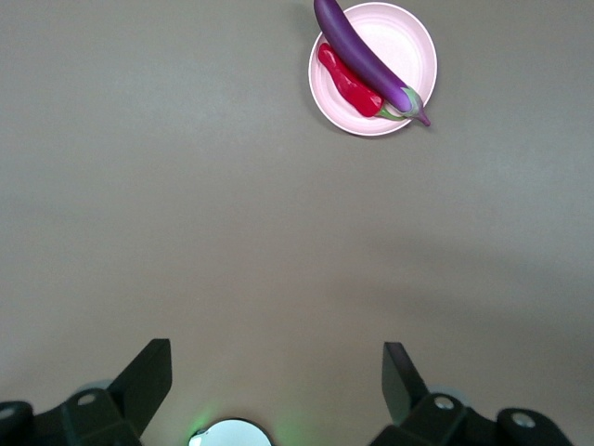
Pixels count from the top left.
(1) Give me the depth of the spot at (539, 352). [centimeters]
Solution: 63.6
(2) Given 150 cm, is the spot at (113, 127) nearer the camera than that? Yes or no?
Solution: yes
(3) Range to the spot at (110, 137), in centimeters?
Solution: 62.3
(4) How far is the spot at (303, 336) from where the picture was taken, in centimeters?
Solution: 65.9
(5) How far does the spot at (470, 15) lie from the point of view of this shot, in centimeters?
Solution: 56.2
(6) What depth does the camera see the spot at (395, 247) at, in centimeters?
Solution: 62.5
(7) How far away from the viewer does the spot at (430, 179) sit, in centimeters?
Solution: 60.4
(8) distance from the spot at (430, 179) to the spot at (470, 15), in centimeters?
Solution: 26.2
